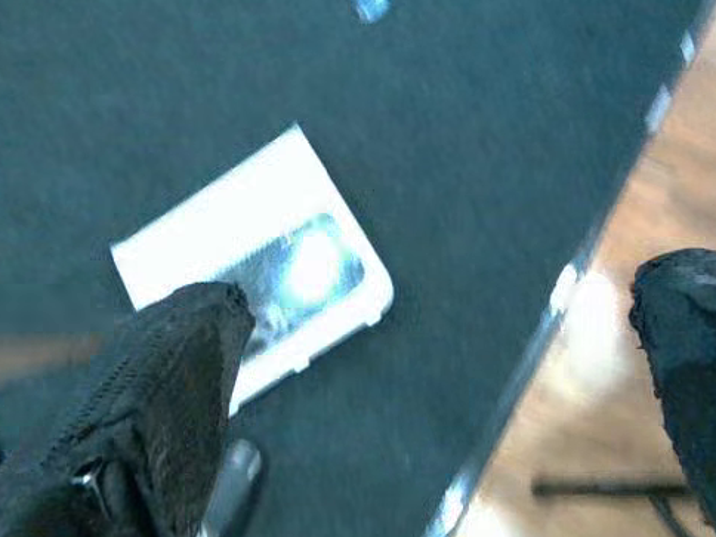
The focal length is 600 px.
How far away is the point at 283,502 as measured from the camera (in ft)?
2.10

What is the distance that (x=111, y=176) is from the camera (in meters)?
0.72

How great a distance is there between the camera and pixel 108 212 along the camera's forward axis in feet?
2.35

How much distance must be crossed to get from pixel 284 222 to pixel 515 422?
33.9cm

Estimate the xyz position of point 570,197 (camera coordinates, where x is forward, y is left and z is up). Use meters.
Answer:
(0.714, -0.256, 0.086)

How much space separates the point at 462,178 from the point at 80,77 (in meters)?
0.49

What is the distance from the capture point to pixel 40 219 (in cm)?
71.5

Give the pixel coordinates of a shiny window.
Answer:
[265, 275]

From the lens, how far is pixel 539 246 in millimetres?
700

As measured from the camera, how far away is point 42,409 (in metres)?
0.66

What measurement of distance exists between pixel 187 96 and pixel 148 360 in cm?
73.7

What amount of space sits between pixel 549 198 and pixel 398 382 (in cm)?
28.3

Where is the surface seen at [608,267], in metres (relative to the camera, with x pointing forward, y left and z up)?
(0.704, -0.298, 0.002)

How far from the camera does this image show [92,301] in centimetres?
69.1

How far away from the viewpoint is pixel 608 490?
64.9 centimetres
